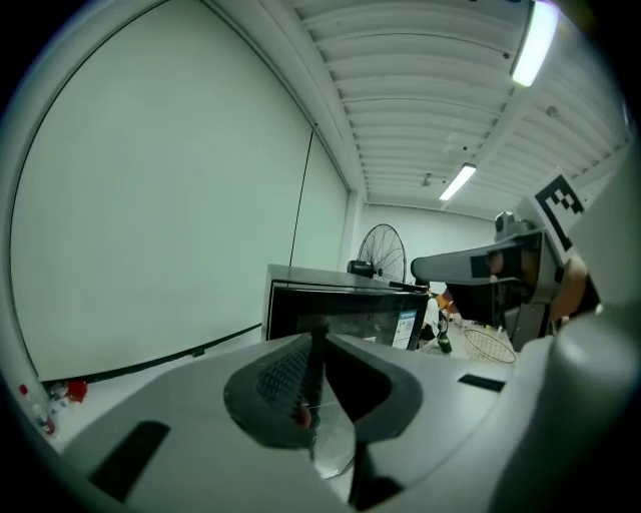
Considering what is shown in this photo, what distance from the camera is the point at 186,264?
0.615 metres

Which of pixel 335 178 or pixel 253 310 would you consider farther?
pixel 335 178

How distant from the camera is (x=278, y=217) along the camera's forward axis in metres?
1.235

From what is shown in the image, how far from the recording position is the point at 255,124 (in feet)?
2.645

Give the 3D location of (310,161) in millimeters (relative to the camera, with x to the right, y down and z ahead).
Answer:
(-93, -1100, 1551)

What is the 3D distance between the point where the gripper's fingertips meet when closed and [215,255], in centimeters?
88.8

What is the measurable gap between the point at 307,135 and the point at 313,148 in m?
0.179

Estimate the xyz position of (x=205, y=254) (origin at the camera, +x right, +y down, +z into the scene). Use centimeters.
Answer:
(-61.3, -1.8, 70.8)

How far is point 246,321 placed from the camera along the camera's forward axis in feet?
3.362

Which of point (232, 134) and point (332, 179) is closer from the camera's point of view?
point (232, 134)

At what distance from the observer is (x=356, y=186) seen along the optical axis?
115.55 inches

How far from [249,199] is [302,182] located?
0.747 m

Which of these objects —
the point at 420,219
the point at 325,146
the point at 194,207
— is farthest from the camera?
the point at 420,219

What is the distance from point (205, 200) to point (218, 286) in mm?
488

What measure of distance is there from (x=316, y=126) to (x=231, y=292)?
1.946 metres

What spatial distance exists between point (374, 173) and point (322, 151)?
1.538 metres

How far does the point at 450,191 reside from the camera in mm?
2019

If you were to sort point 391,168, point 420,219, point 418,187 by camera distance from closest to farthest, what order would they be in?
point 391,168
point 418,187
point 420,219

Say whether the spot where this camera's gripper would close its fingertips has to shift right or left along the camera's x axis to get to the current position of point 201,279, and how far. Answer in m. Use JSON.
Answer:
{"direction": "left", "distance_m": 0.642}

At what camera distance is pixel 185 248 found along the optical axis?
1.979ft

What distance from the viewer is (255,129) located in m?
0.819

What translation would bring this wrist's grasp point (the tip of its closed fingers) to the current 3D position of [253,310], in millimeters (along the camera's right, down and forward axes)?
(-514, 349, 978)

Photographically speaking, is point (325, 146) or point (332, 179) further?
point (332, 179)

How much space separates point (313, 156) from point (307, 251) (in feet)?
3.766

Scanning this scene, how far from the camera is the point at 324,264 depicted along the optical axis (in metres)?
2.364

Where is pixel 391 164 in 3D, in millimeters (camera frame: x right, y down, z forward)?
(1317, -1716, 2363)

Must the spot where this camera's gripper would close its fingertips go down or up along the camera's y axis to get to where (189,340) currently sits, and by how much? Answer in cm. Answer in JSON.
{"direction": "down", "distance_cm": 40.0}
